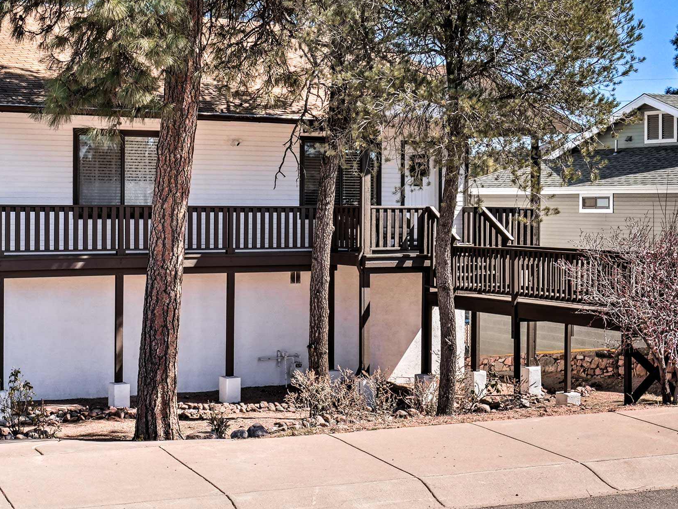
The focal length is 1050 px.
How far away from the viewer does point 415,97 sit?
1374 centimetres

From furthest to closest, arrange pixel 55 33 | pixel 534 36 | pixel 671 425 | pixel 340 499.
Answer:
1. pixel 55 33
2. pixel 534 36
3. pixel 671 425
4. pixel 340 499

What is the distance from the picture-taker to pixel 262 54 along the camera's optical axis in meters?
16.1

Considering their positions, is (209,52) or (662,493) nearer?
(662,493)

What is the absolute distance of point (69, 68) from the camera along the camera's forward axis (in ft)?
48.0

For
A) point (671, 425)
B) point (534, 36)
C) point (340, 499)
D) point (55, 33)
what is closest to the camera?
point (340, 499)

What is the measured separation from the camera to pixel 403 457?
8.49m

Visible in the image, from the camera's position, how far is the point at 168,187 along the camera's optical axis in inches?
546

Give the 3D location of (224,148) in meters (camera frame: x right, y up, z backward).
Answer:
(-2.28, 2.11, -20.74)

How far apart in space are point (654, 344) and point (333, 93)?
231 inches

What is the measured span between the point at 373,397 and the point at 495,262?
140 inches

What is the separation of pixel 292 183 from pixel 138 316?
4181 millimetres

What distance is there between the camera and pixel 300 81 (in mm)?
16769

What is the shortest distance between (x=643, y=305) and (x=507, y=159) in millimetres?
2664

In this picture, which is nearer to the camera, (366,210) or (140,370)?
(140,370)

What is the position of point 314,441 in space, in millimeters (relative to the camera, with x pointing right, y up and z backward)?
(-214, -1572, -9123)

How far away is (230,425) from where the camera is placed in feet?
54.4

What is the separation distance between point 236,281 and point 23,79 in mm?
5702

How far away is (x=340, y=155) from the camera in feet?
51.3

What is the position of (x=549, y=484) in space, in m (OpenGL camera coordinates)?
(1.52, -1.66, -7.98)

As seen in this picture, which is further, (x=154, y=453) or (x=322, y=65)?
(x=322, y=65)

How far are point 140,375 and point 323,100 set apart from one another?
7746mm

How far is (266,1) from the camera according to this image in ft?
50.7
